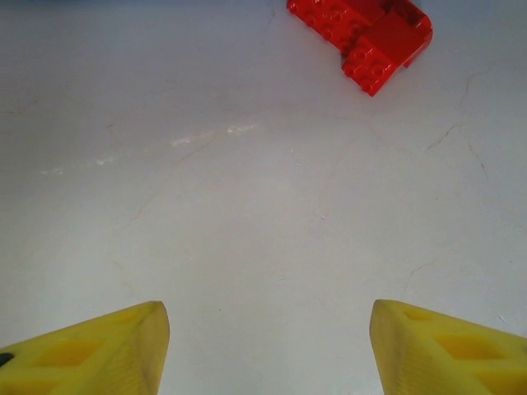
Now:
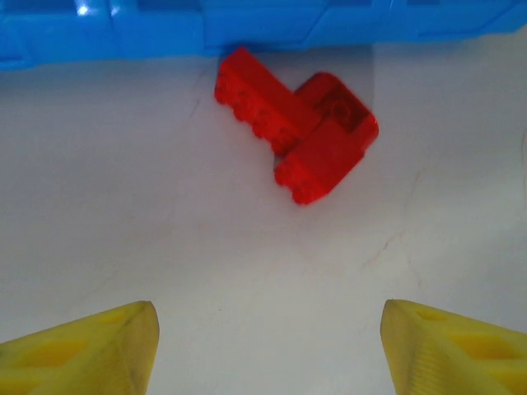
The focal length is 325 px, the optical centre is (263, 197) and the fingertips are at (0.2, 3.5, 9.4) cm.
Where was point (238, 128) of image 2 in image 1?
[309, 35]
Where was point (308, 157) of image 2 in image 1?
[377, 38]
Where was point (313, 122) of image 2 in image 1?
[379, 13]
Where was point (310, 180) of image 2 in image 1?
[380, 57]
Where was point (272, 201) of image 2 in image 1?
[342, 93]
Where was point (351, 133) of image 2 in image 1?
[411, 26]
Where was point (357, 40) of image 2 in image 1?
out of view
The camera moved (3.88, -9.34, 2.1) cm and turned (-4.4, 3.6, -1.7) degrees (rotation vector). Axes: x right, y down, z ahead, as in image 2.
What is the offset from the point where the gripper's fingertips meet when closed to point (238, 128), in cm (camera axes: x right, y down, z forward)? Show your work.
Same point in image 1: (309, 35)
Lens distortion: small
With the camera's turn undone = (309, 35) rotated by (4.4, -3.6, 1.7) degrees = (295, 5)
Shift in y = 5 - 128 = -123 px
Pixels from centre = 5 - 197 = -192 px
Depth = (focal length * move down - pixels from centre * move ahead) / shift = (325 * (-9.34) - (-192) * 2.1) / (-123) = (-3035.5 - (-403.2)) / (-123) = -2632.3 / (-123) = 21.4 cm
Right of the camera = (x - centre x) * depth / focal length = (238 - 263) * 21.4 / 325 = -1.6 cm
Down from the camera = (y - centre y) * depth / focal length = (128 - 197) * 21.4 / 325 = -4.5 cm
Offset = (right, down, depth) - fingertips = (-1.6, -4.5, 21.4) - (0.2, 3.5, 9.4) = (-1.8, -8.0, 12.0) cm
Is that point where the fingertips would close? no
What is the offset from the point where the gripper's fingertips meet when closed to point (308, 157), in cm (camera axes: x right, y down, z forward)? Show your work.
Same point in image 1: (377, 38)
Lens distortion: small
With the camera's turn undone = (377, 38) rotated by (4.4, -3.6, 1.7) degrees = (364, 13)
Shift in y = 13 - 157 = -144 px
Pixels from centre = 13 - 197 = -184 px
Depth = (focal length * move down - pixels from centre * move ahead) / shift = (325 * (-9.34) - (-184) * 2.1) / (-144) = (-3035.5 - (-386.4)) / (-144) = -2649.1 / (-144) = 18.4 cm
Right of the camera = (x - centre x) * depth / focal length = (308 - 263) * 18.4 / 325 = 2.5 cm
Down from the camera = (y - centre y) * depth / focal length = (157 - 197) * 18.4 / 325 = -2.3 cm
Offset = (right, down, depth) - fingertips = (2.5, -2.3, 18.4) - (0.2, 3.5, 9.4) = (2.3, -5.8, 9.0) cm
Is that point where the fingertips would close? no
